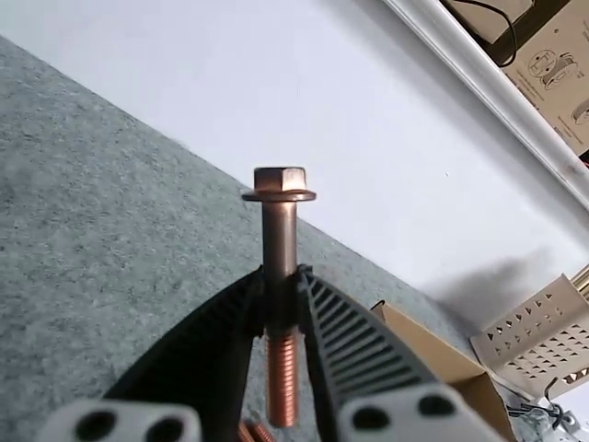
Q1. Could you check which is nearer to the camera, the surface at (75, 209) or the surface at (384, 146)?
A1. The surface at (75, 209)

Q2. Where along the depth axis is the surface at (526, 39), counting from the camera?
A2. About 45.7 centimeters

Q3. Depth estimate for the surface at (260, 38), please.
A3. About 39.6 centimeters

